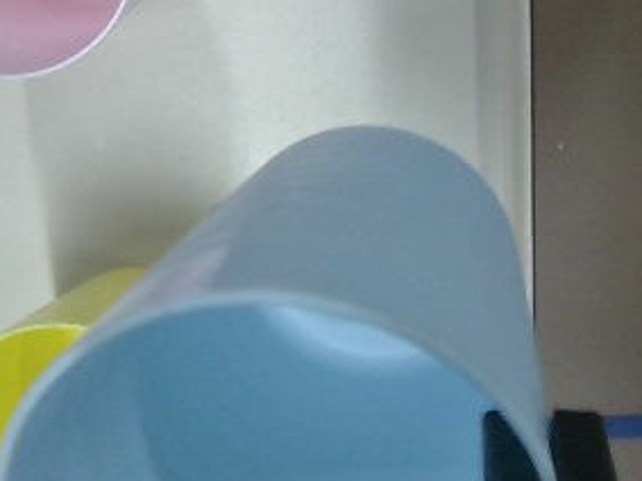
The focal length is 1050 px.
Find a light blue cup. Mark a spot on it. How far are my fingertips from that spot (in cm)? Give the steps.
Where the fingertips would meet: at (556, 471), depth ≈ 16.0 cm
Light blue cup: at (275, 407), depth ≈ 19.9 cm
Forward = object depth - fingertip depth = 19.9 - 16.0 = 3.9 cm
Right of the fingertips ≈ -5.0 cm
Down from the fingertips ≈ 0.2 cm
Total distance = √(forward² + right² + down²) = √(3.9² + (-5.0)² + 0.2²) = 6.3 cm
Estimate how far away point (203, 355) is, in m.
0.194
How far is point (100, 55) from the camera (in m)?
0.388
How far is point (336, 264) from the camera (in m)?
0.141
